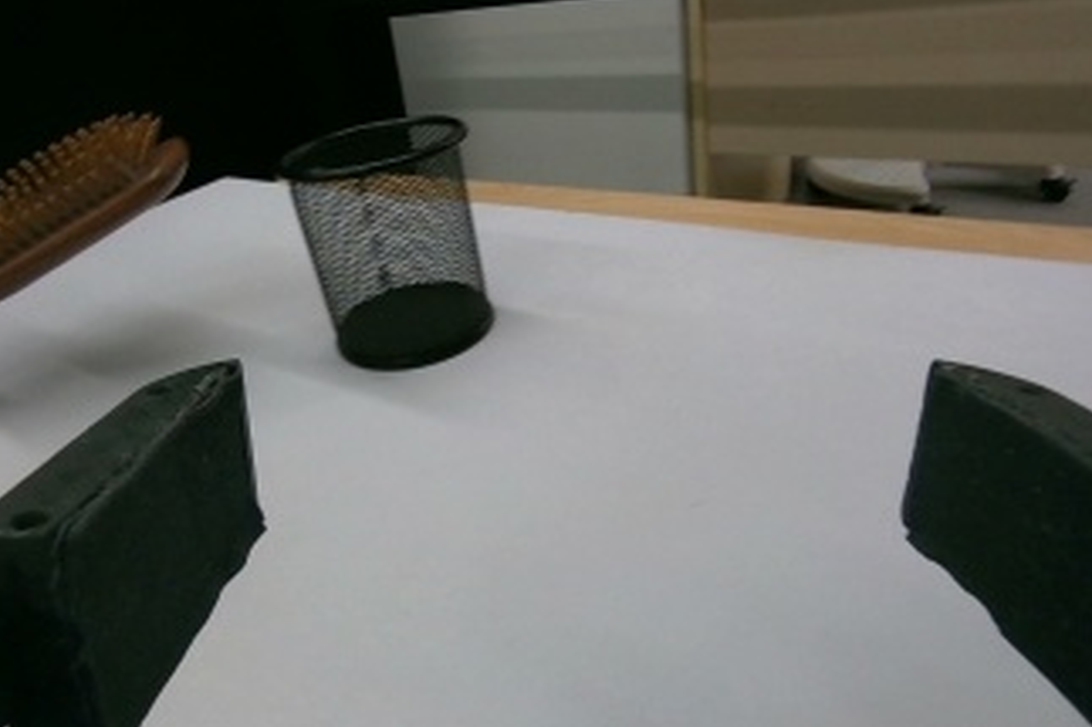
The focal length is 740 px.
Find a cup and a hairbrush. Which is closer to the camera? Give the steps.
Cup: pixel (376, 174), depth ≈ 30.2 cm
Hairbrush: pixel (103, 174), depth ≈ 35.6 cm
Comparison: 30.2 < 35.6
Closer: cup
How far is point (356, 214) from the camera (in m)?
0.314
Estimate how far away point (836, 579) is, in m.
0.205
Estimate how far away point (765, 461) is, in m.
0.253
